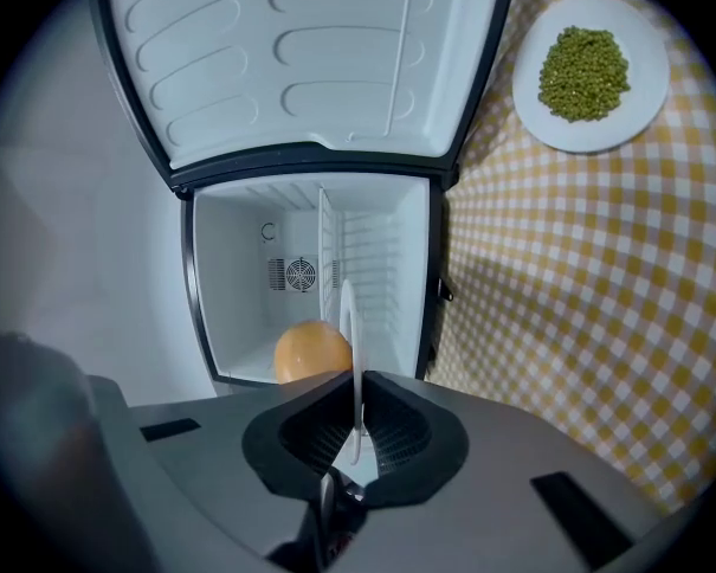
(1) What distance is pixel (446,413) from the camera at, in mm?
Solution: 58 millimetres
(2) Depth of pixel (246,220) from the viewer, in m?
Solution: 0.373 metres
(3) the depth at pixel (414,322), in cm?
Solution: 31.9 centimetres
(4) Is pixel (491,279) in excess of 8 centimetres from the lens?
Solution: yes
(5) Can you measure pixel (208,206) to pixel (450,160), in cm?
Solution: 40.0 centimetres
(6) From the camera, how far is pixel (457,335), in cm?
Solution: 25.8 centimetres
